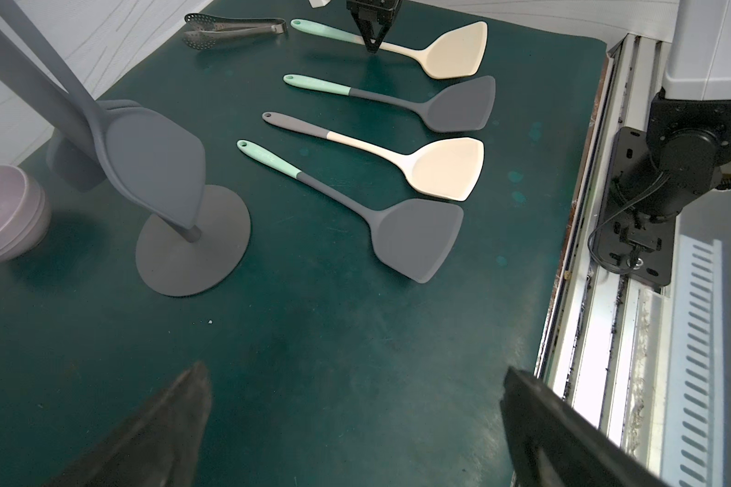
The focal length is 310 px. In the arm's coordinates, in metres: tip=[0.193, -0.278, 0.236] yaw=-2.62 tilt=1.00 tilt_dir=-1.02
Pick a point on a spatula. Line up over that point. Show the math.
Spatula: at (416, 228)
Where the gripper would land: (368, 401)
Gap right in the picture ≈ 0.057 m
Gap up in the picture ≈ 0.154 m
Picture right, in the arm's axes = (cos(yaw), sin(yaw)) = (cos(-2.62), sin(-2.62)) = (-0.867, -0.498)
Picture up, in the arm's axes = (-sin(yaw), cos(yaw)) = (0.498, -0.867)
Move = gap right × picture right + gap up × picture up = 0.057 × (-0.867, -0.498) + 0.154 × (0.498, -0.867) = (0.027, -0.162) m
Target = tip + move = (0.193, -0.278) + (0.027, -0.162) = (0.220, -0.440) m
Length of the move = √(0.027² + (-0.162)²) = 0.164 m
Lined up before the move (within 0.02 m)? 0.164 ≥ 0.02, so no
